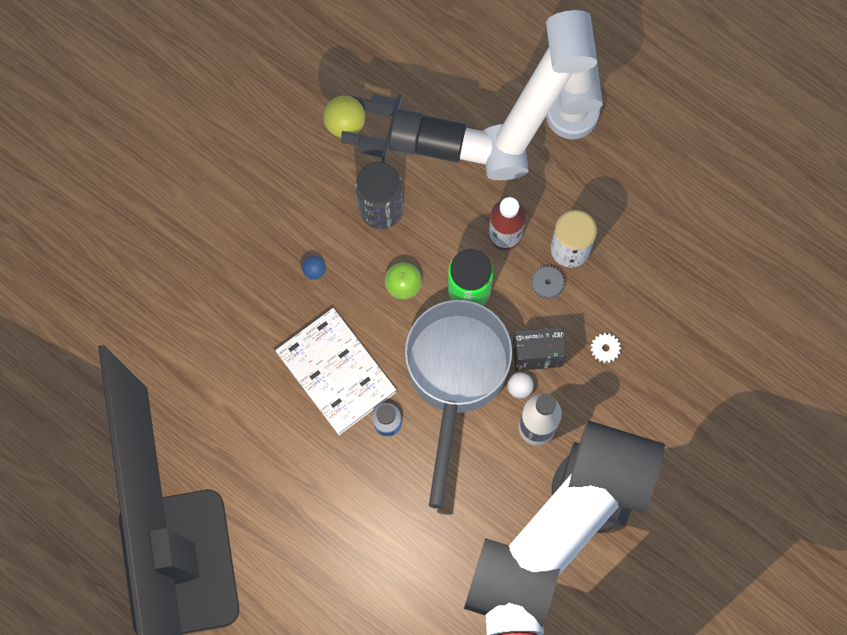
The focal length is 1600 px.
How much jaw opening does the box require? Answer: 0.08 meters.
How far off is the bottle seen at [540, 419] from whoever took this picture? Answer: 2.44 meters.
